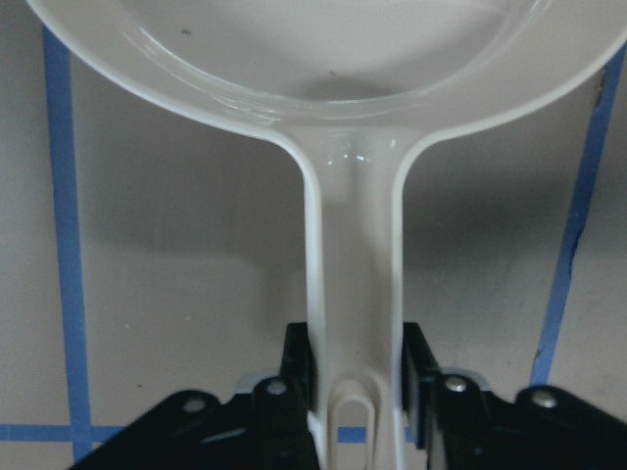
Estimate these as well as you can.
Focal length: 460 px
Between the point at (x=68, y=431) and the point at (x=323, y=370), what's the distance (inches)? 6.3 inches
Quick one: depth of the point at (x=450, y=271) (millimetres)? 224 millimetres
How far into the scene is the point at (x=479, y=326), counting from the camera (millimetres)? 234 millimetres
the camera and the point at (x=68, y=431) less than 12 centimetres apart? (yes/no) No
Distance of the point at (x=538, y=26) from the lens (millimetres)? 181 millimetres
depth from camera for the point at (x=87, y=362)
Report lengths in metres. 0.217 metres
